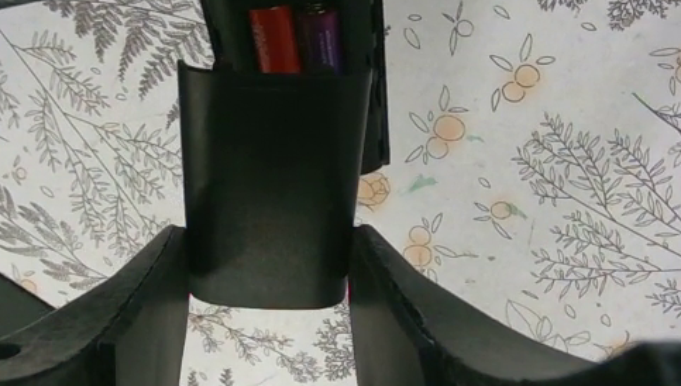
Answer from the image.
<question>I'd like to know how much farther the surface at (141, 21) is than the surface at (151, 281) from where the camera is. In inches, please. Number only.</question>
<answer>6.2</answer>
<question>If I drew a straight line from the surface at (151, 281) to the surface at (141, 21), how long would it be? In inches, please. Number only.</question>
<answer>7.5</answer>
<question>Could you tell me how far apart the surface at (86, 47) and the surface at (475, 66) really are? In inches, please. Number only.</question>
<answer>6.8</answer>
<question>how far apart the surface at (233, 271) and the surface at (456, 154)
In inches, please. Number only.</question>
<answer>6.1</answer>
